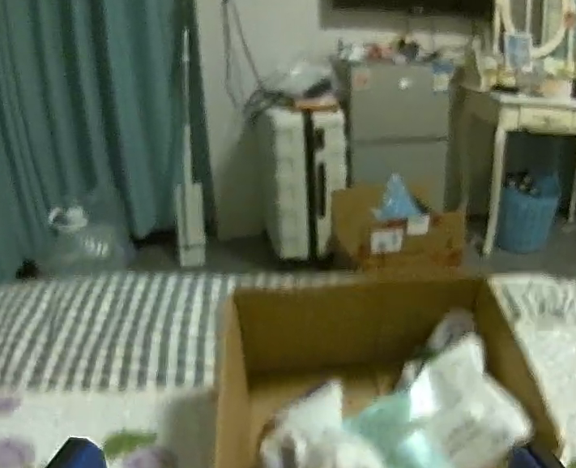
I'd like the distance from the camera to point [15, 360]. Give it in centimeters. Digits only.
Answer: 45.9
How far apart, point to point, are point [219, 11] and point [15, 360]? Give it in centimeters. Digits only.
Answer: 184.0
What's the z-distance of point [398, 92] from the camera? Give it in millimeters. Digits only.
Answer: 1800
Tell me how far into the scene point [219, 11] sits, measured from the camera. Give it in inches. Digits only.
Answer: 77.0
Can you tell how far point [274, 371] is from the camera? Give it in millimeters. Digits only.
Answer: 450
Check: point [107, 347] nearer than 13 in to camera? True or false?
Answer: False.
